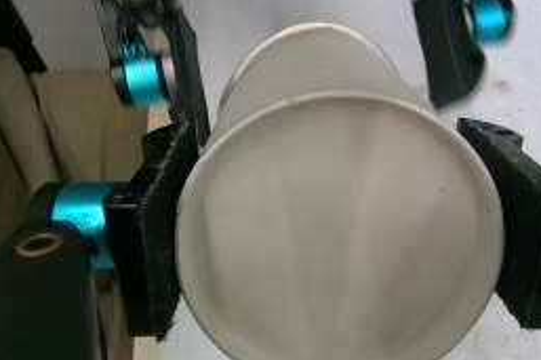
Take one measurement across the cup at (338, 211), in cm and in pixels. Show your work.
True size ≈ 5.8 cm
Edge pixels: (208, 333), (439, 118)
Size in pixels = sqrt((439 - 208)^2 + (333 - 118)^2) = 316 px
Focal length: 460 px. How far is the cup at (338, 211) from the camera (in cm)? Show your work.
Depth = focal length * true size / size in pixels = 460 * 5.8 / 316 = 8.4 cm
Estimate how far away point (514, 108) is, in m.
0.281
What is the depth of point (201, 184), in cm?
8.0
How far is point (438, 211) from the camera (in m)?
0.080
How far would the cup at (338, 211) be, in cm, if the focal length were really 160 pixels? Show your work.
Depth = focal length * true size / size in pixels = 160 * 5.8 / 316 = 2.9 cm
